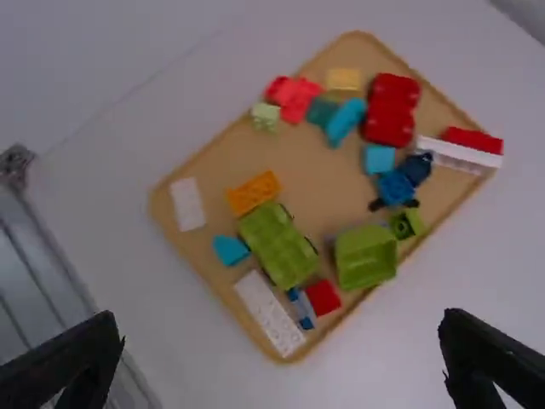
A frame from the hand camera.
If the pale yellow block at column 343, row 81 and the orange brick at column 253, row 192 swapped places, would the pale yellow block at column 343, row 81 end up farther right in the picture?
No.
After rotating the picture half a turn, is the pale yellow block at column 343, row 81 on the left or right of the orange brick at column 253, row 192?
Left.
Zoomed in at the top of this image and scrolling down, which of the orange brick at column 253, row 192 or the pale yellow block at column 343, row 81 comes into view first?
The pale yellow block.
